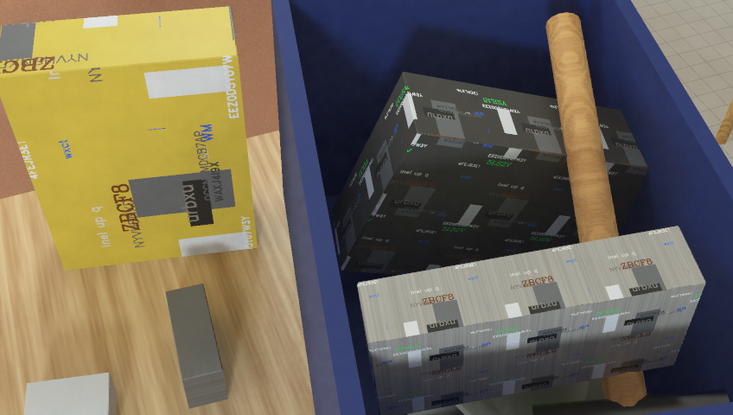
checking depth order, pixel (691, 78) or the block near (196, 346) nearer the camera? block near (196, 346)
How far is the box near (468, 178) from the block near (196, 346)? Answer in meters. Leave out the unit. 0.234
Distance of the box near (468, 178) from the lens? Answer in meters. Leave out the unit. 0.604
